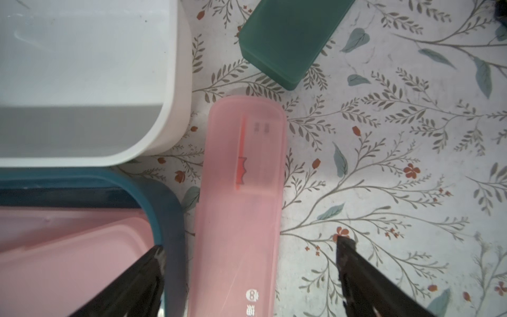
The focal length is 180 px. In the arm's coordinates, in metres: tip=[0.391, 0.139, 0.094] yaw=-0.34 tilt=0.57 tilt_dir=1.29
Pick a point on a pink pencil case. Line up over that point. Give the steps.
Pink pencil case: at (238, 210)
Spot straight below the gripper: (255, 221)
Gap right in the image ≈ -0.015 m
Gap up in the image ≈ 0.010 m
Image right, in the arm's axes = (cos(yaw), sin(yaw)) = (cos(-0.34), sin(-0.34)) = (0.943, -0.333)
Image up, in the arm's axes = (-sin(yaw), cos(yaw)) = (0.333, 0.943)
Move = gap right × image right + gap up × image up = -0.015 × (0.943, -0.333) + 0.010 × (0.333, 0.943) = (-0.011, 0.014) m
Target = tip + move = (0.391, 0.139) + (-0.011, 0.014) = (0.380, 0.153) m
Distance to move = √((-0.011)² + 0.014²) = 0.018 m
Lined up before the move (within 0.02 m)? 0.018 < 0.02, so yes
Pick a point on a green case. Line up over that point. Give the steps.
Green case: at (287, 30)
Spot straight below the gripper: (255, 221)
Gap right in the image ≈ 0.031 m
Gap up in the image ≈ 0.166 m
Image right, in the arm's axes = (cos(yaw), sin(yaw)) = (cos(-0.34), sin(-0.34)) = (0.943, -0.333)
Image up, in the arm's axes = (-sin(yaw), cos(yaw)) = (0.333, 0.943)
Move = gap right × image right + gap up × image up = 0.031 × (0.943, -0.333) + 0.166 × (0.333, 0.943) = (0.085, 0.146) m
Target = tip + move = (0.391, 0.139) + (0.085, 0.146) = (0.476, 0.285) m
Distance to move = √(0.085² + 0.146²) = 0.169 m
Lined up before the move (within 0.02 m)? 0.169 ≥ 0.02, so no
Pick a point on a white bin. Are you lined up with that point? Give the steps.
White bin: at (95, 60)
Spot straight below the gripper: (255, 221)
Gap right in the image ≈ -0.170 m
Gap up in the image ≈ 0.153 m
Image right, in the arm's axes = (cos(yaw), sin(yaw)) = (cos(-0.34), sin(-0.34)) = (0.943, -0.333)
Image up, in the arm's axes = (-sin(yaw), cos(yaw)) = (0.333, 0.943)
Move = gap right × image right + gap up × image up = -0.170 × (0.943, -0.333) + 0.153 × (0.333, 0.943) = (-0.109, 0.201) m
Target = tip + move = (0.391, 0.139) + (-0.109, 0.201) = (0.282, 0.340) m
Distance to move = √((-0.109)² + 0.201²) = 0.229 m
Lined up (within 0.02 m)? 0.229 ≥ 0.02, so no
